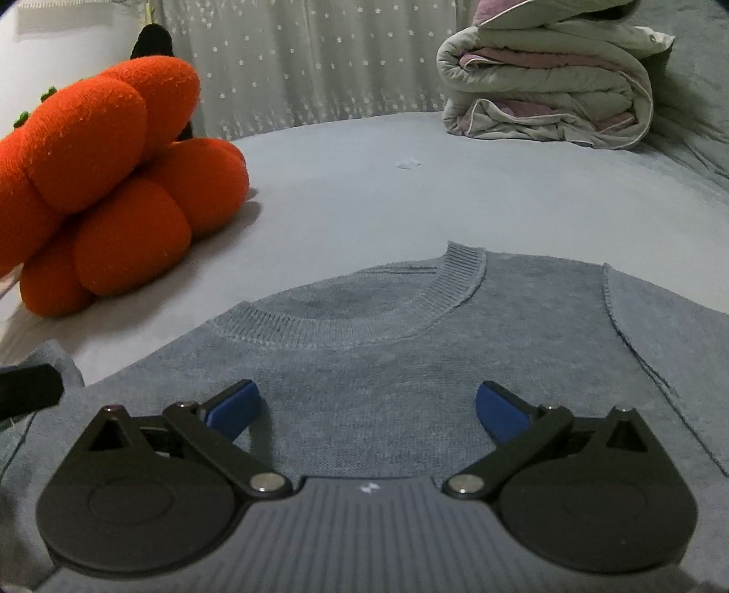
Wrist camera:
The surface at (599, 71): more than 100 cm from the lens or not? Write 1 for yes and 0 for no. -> 0
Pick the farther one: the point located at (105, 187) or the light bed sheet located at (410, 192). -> I'd go with the light bed sheet.
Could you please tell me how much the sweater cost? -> Sorry, the photo can't show its price.
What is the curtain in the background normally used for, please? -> Blocking light and giving privacy.
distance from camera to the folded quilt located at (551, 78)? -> About 45.8 cm from the camera.
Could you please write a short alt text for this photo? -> A gripper faces a garment laid out on a bed, with a plush object and folded bedding nearby.
